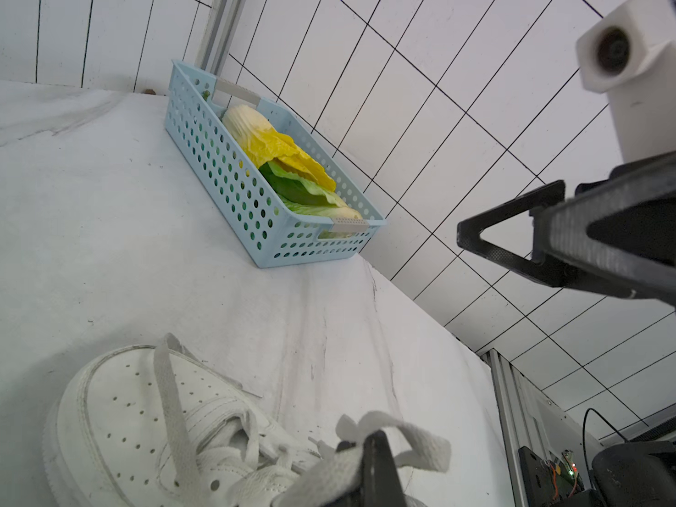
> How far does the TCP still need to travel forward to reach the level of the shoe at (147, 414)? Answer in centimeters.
4.6 cm
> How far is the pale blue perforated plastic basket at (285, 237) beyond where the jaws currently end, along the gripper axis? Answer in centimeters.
24.7 cm
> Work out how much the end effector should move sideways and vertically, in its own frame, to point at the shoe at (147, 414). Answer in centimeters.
9.9 cm left; 3.9 cm down
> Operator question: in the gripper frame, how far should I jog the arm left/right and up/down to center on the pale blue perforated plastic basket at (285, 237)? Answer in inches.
2.5 in left; 1.0 in down
